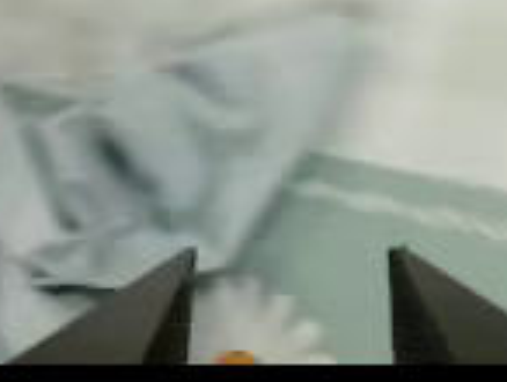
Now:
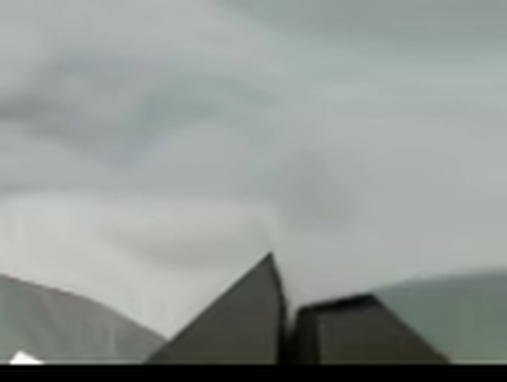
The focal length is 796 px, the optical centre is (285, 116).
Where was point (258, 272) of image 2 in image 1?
on the gripper
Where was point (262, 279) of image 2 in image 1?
on the gripper
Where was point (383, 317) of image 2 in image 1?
on the gripper
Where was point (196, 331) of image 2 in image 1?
on the gripper
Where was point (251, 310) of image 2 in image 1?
on the gripper
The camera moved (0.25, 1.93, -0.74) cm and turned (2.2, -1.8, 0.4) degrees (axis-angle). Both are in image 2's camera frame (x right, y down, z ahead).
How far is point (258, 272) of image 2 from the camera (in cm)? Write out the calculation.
Same point in image 1: it moves with the camera, so can't triangulate
Depth ~ 17.5 cm
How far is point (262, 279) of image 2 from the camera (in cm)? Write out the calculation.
Same point in image 1: it moves with the camera, so can't triangulate
Depth ~ 17.1 cm
